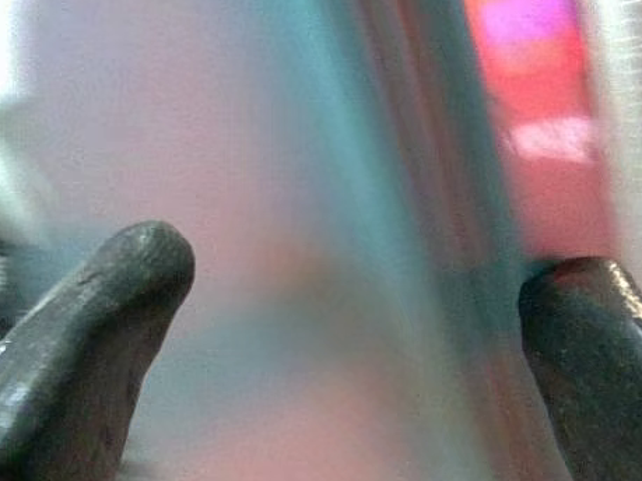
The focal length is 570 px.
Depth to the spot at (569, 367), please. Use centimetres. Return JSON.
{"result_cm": 8.4}
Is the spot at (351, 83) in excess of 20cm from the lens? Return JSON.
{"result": false}
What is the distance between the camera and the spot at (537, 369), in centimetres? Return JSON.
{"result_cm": 9.3}
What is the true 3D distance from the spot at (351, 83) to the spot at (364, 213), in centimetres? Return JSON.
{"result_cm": 2.1}
